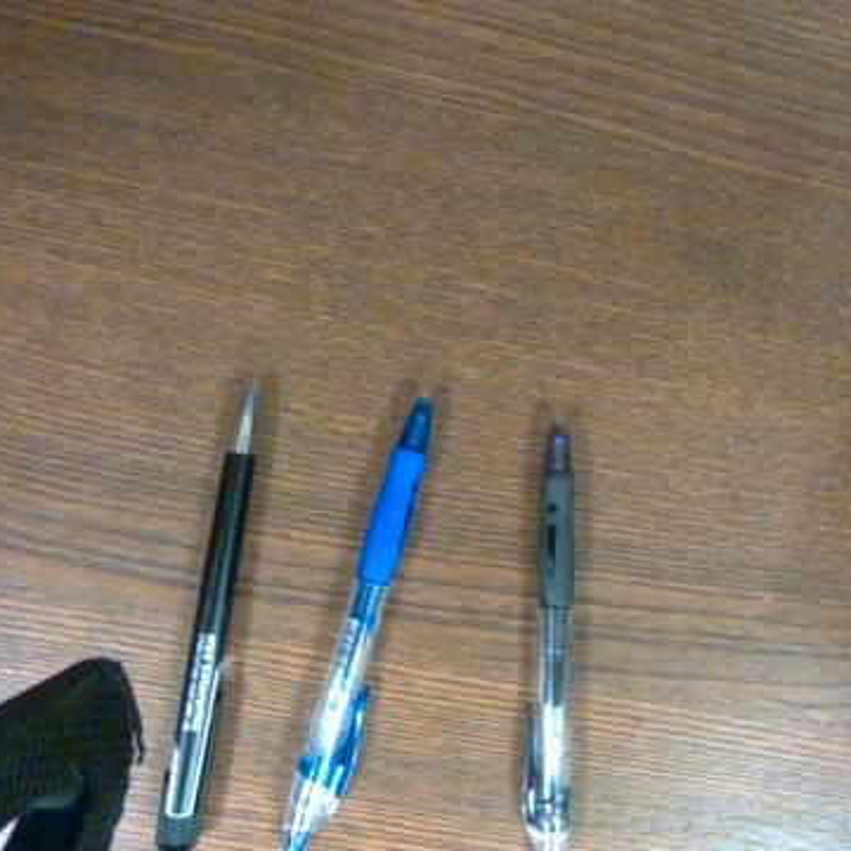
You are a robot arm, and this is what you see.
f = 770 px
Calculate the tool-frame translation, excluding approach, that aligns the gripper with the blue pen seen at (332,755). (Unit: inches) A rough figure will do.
2 inches left, then 4 inches down
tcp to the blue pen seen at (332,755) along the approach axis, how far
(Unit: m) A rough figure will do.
Around 0.09 metres
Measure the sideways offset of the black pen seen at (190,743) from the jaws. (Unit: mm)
95 millimetres left
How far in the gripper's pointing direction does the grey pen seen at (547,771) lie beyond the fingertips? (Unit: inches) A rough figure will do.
Around 4 inches
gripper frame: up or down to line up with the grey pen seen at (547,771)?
Down
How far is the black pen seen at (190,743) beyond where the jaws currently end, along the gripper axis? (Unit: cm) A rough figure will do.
Around 9 centimetres
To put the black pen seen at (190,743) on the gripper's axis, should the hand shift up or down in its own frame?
Down
